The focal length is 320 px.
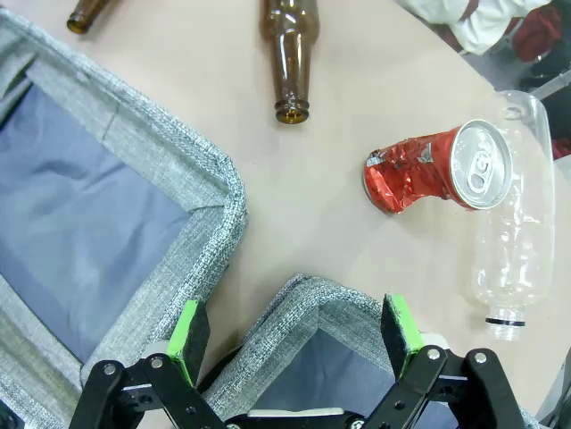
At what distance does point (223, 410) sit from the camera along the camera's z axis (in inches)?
6.01

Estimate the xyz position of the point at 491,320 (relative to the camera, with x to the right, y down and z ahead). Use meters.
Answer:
(0.204, 0.099, 0.267)

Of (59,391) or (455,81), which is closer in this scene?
(59,391)

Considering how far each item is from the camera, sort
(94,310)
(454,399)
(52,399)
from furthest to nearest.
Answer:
(94,310)
(52,399)
(454,399)

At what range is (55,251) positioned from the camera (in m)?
0.22

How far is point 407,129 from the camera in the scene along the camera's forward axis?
11.39 inches

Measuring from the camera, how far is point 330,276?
0.26 metres

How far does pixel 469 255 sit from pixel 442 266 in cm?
3.6

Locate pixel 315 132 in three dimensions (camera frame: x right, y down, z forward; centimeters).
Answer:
(2.5, -7.7, 27.5)

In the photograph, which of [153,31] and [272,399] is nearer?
[272,399]

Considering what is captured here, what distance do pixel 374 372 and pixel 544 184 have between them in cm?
29.6

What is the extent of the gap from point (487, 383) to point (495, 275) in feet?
0.84

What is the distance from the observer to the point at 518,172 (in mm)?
304

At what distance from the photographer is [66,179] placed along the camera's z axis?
23.4 cm

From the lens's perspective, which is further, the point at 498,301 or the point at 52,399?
the point at 498,301

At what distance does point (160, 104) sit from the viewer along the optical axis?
10.20 inches

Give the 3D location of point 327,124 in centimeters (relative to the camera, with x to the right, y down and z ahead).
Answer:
(3.7, -8.5, 27.8)

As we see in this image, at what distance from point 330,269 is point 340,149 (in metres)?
0.10

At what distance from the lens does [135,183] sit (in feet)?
0.79

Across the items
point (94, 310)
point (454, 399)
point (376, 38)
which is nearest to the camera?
point (454, 399)

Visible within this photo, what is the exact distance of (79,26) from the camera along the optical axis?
225mm

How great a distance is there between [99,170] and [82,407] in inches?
8.50

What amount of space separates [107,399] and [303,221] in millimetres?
206
